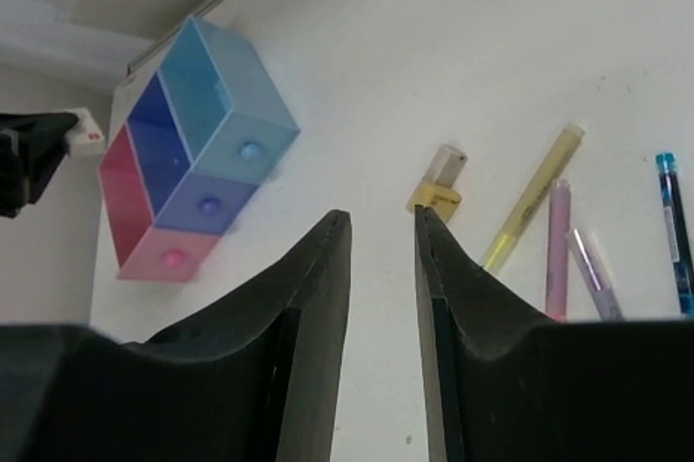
<question>What distance lies between the pink pen at pixel column 559, row 199 and the tips of the gripper? Roughly is fine.</question>
<answer>approx. 9 inches</answer>
<question>What distance lies between the blue pen at pixel column 678, row 241 and the tips of the gripper? Roughly is fine.</question>
<answer>approx. 9 inches</answer>
